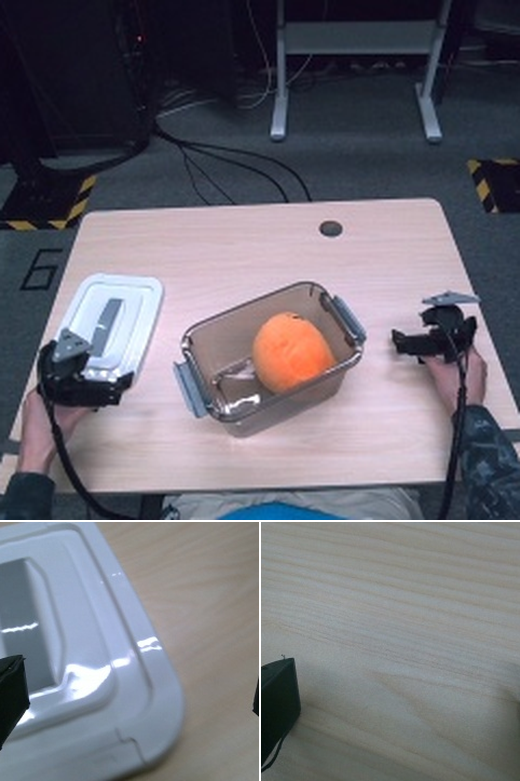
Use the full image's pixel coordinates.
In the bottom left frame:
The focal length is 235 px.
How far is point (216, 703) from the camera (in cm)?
15.0
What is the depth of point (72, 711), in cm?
14.9
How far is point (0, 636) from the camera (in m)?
0.175
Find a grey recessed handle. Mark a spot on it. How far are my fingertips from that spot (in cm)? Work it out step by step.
Where the fingertips would meet: at (141, 667), depth ≈ 11.4 cm
Grey recessed handle: at (31, 646), depth ≈ 16.9 cm
Forward = object depth − fingertip depth = 16.9 − 11.4 = 5.5 cm
Right of the fingertips ≈ -7.4 cm
Down from the fingertips ≈ -1.1 cm
Straight-line distance = √(forward² + right² + down²) = √(5.5² + (-7.4)² + (-1.1)²) = 9.3 cm
